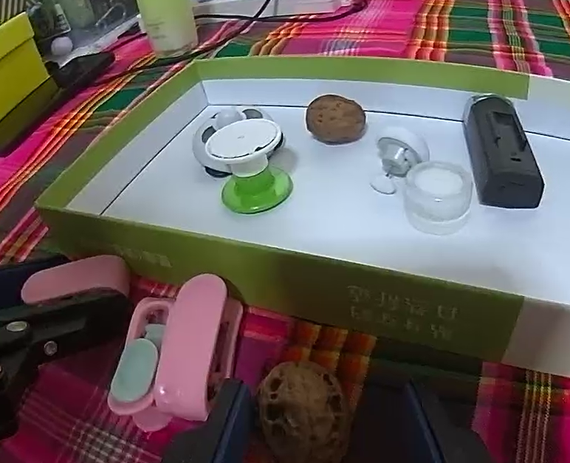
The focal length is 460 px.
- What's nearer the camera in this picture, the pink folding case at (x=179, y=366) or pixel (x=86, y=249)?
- the pink folding case at (x=179, y=366)
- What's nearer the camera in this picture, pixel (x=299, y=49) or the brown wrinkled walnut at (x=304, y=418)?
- the brown wrinkled walnut at (x=304, y=418)
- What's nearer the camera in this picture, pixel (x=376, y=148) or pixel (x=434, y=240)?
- pixel (x=434, y=240)
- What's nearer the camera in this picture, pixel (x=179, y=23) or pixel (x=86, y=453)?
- pixel (x=86, y=453)
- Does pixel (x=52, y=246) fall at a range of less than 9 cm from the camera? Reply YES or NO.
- NO
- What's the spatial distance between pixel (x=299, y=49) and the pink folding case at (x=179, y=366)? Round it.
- 29 cm
